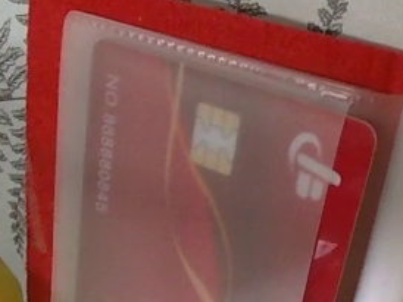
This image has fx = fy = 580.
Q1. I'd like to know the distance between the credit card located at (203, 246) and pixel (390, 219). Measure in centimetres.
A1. 3.9 centimetres

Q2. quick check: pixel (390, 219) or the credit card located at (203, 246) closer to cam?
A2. pixel (390, 219)

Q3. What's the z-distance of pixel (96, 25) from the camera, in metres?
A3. Depth: 0.118 metres.

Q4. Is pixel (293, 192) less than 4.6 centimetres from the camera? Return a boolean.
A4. False

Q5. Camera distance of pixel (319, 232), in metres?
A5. The depth is 0.095 metres.

